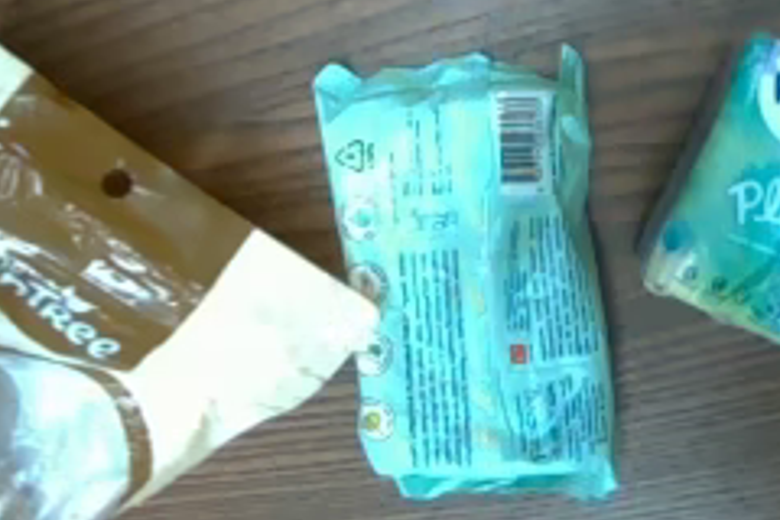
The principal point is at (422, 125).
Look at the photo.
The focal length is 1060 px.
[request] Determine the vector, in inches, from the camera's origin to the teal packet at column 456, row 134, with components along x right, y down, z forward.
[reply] (0.4, 0.1, 11.5)
